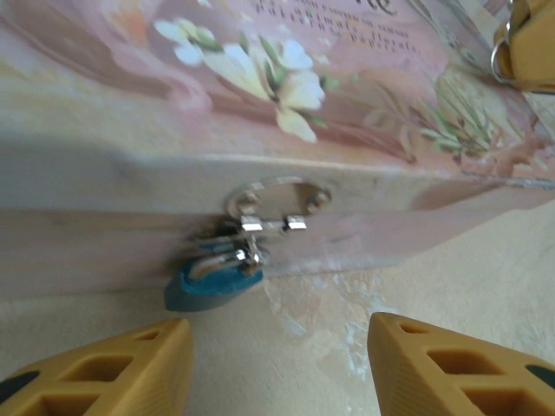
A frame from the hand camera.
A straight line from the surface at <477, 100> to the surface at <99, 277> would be 13.4 cm long.
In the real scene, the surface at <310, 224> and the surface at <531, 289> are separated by 21.1 cm, point to point.
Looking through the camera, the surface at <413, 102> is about 9.4 cm away.
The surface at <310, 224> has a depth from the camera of 9.6 cm.
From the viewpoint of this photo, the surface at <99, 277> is 10.1 cm away.
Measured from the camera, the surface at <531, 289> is 22.3 cm away.
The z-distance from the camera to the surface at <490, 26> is 50.4 cm.
